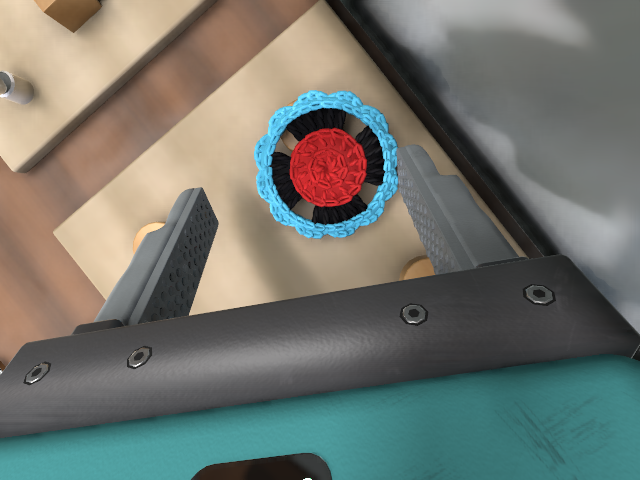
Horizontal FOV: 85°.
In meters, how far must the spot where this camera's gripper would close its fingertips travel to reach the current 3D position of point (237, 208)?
0.06

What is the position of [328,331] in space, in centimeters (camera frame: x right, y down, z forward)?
(0.1, 1.6, 6.1)

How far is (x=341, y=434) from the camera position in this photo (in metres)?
0.05

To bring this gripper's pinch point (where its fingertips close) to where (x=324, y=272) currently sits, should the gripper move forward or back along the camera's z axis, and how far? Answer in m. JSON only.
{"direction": "forward", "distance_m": 0.039}

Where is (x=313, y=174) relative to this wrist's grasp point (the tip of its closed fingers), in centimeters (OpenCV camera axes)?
(0.4, -1.0, 2.3)

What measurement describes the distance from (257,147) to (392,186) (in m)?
0.07

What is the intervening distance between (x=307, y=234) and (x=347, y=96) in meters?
0.07

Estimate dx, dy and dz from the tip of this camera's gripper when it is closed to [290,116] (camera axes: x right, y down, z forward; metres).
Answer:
(-0.006, -0.036, 0.013)

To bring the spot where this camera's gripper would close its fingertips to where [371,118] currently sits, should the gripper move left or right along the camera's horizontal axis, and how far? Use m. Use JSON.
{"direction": "right", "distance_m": 0.033}

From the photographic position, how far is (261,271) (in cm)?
19.2

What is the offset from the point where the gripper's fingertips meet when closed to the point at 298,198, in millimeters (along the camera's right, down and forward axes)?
(-3, 2, 25)

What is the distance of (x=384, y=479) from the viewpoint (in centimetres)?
4.1

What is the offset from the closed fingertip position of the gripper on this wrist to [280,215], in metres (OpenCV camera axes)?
(-0.013, 0.010, 0.028)

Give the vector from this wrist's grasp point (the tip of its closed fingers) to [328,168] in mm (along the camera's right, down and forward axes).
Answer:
(12, -13, 23)

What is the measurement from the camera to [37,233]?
0.688 feet

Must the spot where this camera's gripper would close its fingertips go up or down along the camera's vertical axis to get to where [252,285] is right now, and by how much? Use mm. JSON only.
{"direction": "down", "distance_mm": 48}

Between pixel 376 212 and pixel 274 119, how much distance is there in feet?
0.23

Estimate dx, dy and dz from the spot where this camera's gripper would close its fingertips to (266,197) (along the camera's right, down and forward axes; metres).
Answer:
(-0.019, 0.001, 0.024)

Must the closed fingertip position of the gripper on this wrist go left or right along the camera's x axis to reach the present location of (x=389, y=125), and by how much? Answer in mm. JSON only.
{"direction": "right", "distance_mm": 44}

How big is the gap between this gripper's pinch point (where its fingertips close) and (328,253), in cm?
5.0
